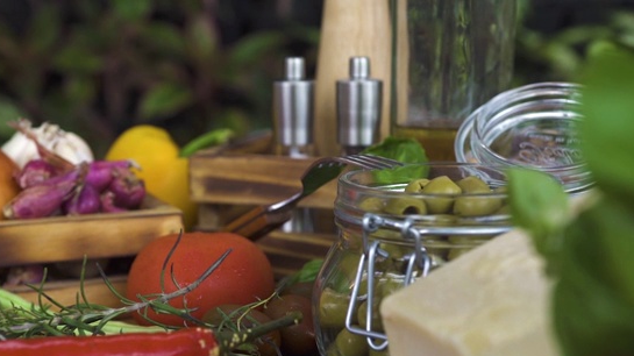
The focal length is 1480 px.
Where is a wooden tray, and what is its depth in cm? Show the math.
Location: (249, 179)
Opposite edges: (190, 180), (335, 179)
Span in the image = √((335 − 190)² + (180 − 179)²) = 145 px
Actual span ≈ 10.2 cm
Depth = focal length × actual span ÷ span in the image = 1480 × 10.2 ÷ 145 = 104.1 cm
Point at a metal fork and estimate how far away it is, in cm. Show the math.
Location: (310, 185)
Opposite edges: (230, 232), (393, 159)
Span in the image = √((393 − 230)² + (232 − 159)²) = 179 px
Actual span ≈ 11.2 cm
Depth = focal length × actual span ÷ span in the image = 1480 × 11.2 ÷ 179 = 92.6 cm
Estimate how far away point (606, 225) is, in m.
0.549
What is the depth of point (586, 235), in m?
0.562
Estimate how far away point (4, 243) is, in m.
0.933
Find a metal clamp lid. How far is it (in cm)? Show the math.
Location: (369, 271)
Opposite edges: (361, 334), (405, 218)
Span in the image = √((405 − 361)² + (334 − 218)²) = 124 px
Actual span ≈ 6.1 cm
Depth = focal length × actual span ÷ span in the image = 1480 × 6.1 ÷ 124 = 72.8 cm
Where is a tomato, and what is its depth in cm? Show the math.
Location: (191, 267)
Opposite edges: (127, 279), (271, 268)
Span in the image = √((271 − 127)² + (279 − 268)²) = 144 px
Actual span ≈ 8.5 cm
Depth = focal length × actual span ÷ span in the image = 1480 × 8.5 ÷ 144 = 87.4 cm
